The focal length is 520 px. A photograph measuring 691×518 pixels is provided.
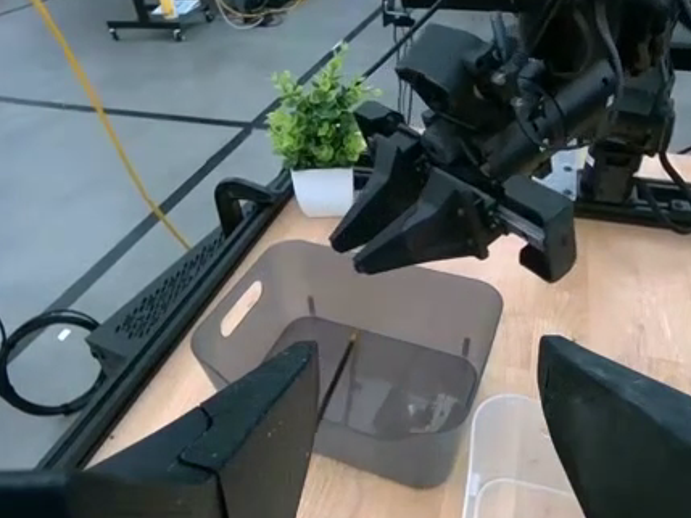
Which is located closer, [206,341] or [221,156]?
[206,341]

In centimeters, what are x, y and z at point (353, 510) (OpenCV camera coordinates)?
(0.6, 16.8, 34.4)

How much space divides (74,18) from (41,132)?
2.336 metres

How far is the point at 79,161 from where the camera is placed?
2.692 meters

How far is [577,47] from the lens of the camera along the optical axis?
0.920ft

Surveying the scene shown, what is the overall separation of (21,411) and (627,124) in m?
1.669

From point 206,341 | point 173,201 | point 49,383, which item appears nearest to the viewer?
point 206,341

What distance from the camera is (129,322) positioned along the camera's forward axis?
2.951 feet

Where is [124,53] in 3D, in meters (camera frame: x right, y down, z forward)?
(-1.607, -1.502, 3.916)

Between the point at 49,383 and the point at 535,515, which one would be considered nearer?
the point at 535,515

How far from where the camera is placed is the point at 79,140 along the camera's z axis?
287.0 centimetres

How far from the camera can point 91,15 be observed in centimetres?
472.3

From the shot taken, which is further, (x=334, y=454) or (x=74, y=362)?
(x=74, y=362)

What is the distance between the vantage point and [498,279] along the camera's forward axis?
50.7cm

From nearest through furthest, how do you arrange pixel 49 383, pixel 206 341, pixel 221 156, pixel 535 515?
pixel 535 515, pixel 206 341, pixel 49 383, pixel 221 156

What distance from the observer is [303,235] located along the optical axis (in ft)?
1.923

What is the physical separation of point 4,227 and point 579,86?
2533 mm

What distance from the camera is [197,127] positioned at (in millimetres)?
2863

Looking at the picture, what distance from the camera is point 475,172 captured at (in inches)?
11.34

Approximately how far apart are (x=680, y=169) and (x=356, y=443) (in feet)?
1.793

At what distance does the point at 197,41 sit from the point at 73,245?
2.486 m

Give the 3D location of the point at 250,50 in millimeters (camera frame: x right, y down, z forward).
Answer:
(-670, -1483, 3766)

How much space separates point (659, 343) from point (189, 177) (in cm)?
230.7
